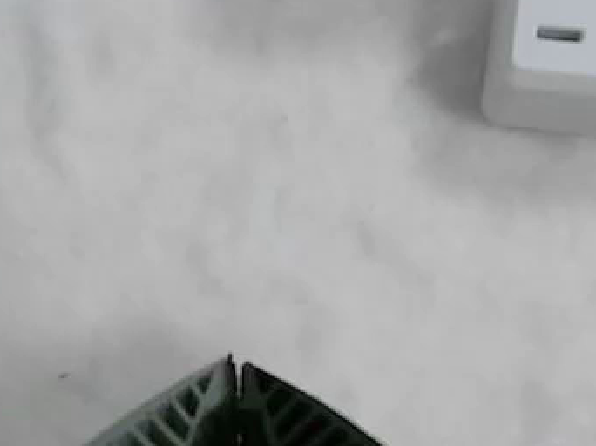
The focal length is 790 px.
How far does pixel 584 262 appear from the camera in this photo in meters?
0.135

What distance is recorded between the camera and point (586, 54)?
124mm

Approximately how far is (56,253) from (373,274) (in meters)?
0.058

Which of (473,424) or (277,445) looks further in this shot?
(473,424)

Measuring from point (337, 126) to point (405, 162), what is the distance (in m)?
0.014

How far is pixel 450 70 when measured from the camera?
144 mm

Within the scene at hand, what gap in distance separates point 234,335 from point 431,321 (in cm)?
3.4

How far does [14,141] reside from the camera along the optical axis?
0.149m

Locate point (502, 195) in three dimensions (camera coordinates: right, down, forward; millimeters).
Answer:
(36, -5, 139)

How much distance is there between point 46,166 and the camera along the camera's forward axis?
0.147 m

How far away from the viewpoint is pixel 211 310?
0.140 meters

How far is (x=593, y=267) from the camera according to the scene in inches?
5.32

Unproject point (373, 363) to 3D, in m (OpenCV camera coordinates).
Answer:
(0.013, 0.024, 0.135)

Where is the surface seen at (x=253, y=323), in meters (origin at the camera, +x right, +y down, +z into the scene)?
(-0.008, 0.018, 0.138)

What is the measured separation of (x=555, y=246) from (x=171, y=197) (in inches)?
2.69

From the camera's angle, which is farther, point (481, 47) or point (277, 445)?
point (481, 47)

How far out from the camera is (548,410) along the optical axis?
13.1cm

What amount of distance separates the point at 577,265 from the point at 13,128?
10.6 cm

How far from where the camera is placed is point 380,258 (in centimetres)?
13.9

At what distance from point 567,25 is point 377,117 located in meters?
0.035

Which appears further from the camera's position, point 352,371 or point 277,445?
point 352,371
